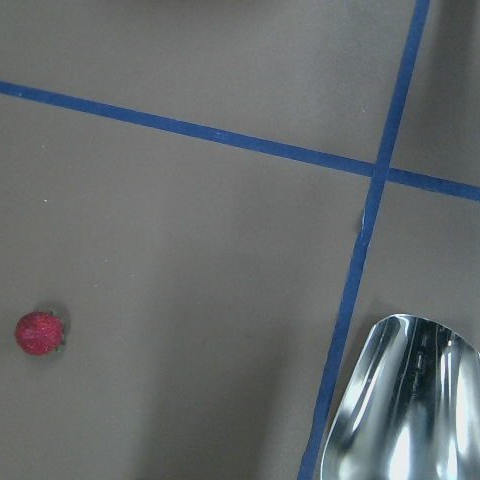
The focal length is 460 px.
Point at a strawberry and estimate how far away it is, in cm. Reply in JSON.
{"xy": [38, 332], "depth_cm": 32.3}
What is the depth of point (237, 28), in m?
0.357
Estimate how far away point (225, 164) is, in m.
0.348
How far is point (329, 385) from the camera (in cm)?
32.5
